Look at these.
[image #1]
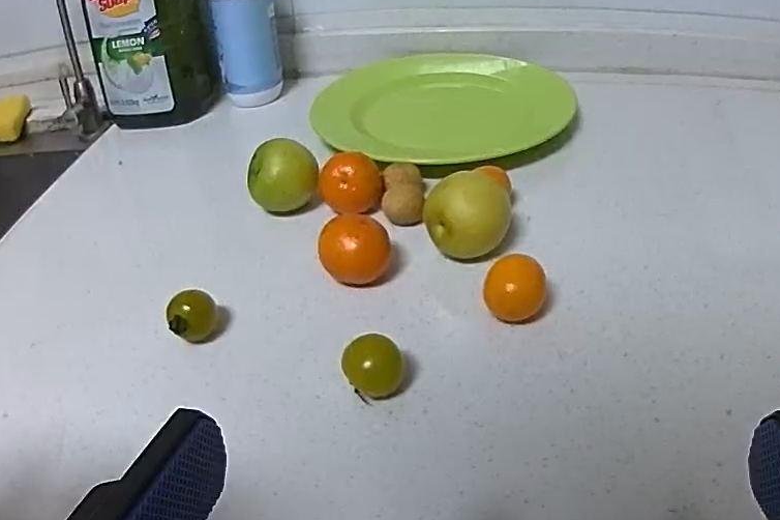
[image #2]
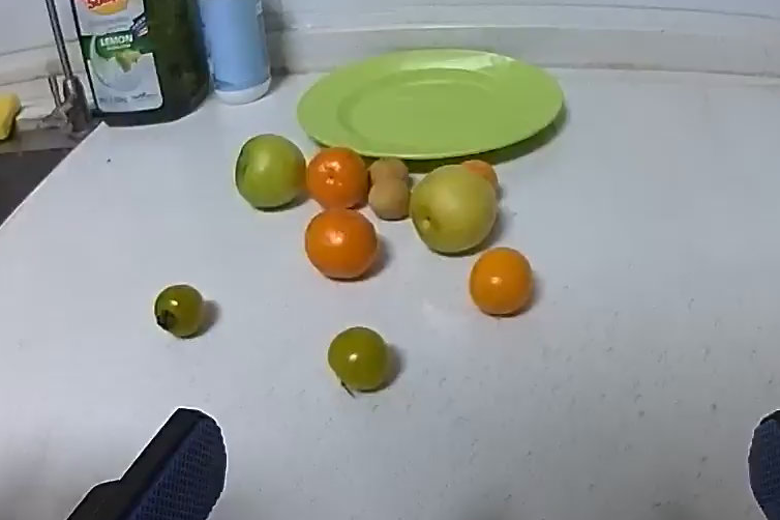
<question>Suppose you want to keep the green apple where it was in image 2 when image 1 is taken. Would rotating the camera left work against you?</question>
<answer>no</answer>
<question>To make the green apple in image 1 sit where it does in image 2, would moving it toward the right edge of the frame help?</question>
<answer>yes</answer>
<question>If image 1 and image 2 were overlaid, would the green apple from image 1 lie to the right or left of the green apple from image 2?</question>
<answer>left</answer>
